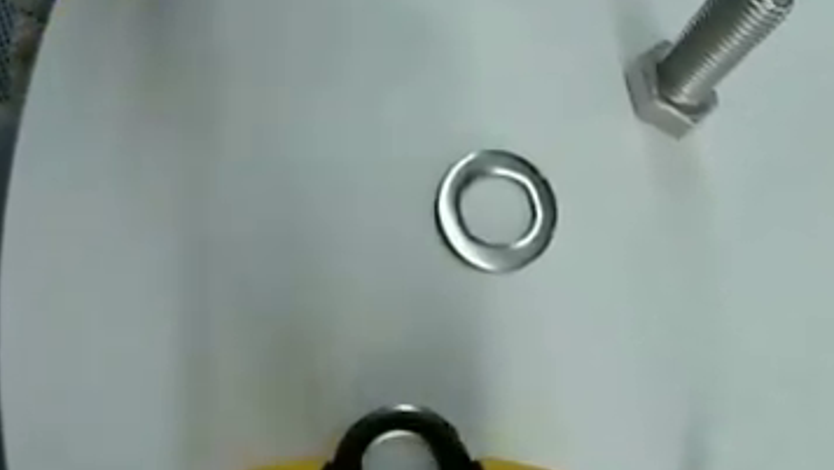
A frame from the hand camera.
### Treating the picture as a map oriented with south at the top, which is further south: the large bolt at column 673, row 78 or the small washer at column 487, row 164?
The large bolt.

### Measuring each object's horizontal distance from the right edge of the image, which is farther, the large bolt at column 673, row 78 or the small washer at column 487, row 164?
The small washer.

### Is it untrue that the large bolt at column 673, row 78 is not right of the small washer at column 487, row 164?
Yes.

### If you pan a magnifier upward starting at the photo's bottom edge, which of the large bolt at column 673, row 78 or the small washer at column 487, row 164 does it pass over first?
The small washer.

